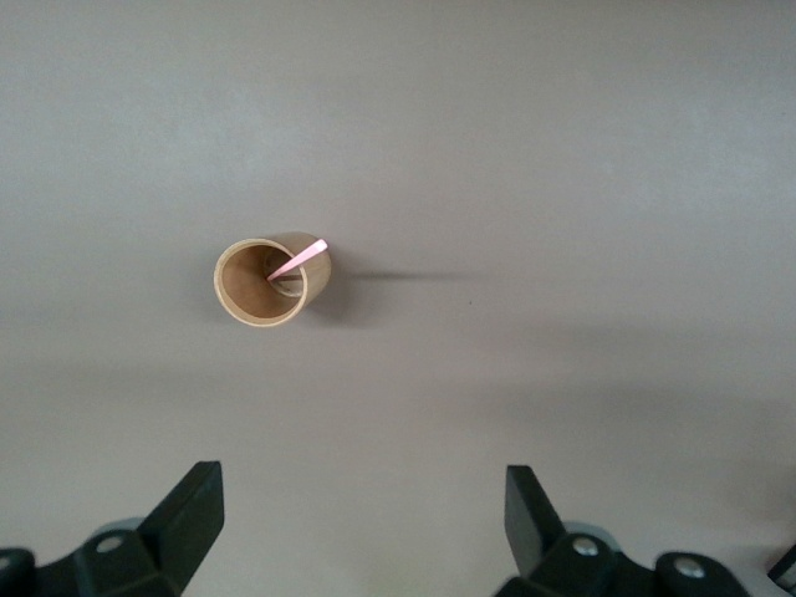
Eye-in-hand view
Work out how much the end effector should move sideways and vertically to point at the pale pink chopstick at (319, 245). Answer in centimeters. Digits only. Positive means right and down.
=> (-7, -8)
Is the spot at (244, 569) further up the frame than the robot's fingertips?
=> no
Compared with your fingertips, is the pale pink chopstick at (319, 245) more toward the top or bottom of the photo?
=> top
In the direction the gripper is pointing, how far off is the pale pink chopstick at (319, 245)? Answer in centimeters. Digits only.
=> 31
